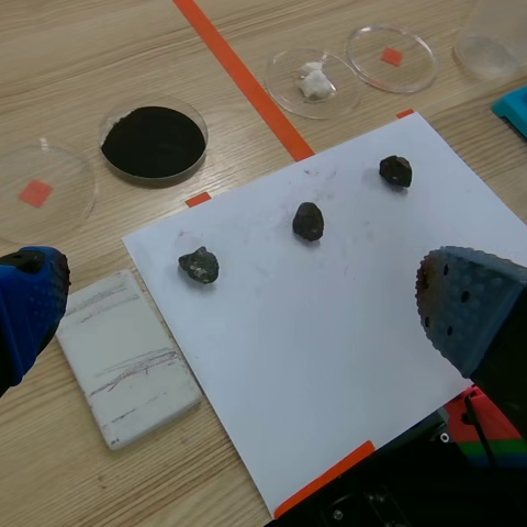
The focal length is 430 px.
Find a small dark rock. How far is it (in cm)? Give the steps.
Pixel: (199, 264)
Edge pixels: (190, 253), (215, 279)
Size in pixels = √((215 − 190)² + (279 − 253)²) = 36 px
Actual size ≈ 2.5 cm
Depth = focal length × actual size ÷ size in pixels = 430 × 2.5 ÷ 36 = 29.9 cm
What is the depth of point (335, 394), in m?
0.282
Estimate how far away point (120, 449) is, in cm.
25.9
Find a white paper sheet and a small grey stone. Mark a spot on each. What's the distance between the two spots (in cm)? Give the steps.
White paper sheet: pixel (309, 351), depth ≈ 29.4 cm
Small grey stone: pixel (309, 224), depth ≈ 32.0 cm
Gap in the image plane ≈ 9.0 cm
Depth gap = 32.0 − 29.4 = 2.6 cm
Straight-line distance = √(gap in the image plane² + depth gap²) = √(9.0² + 2.6²) = 9.4 cm
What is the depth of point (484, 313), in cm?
8.7
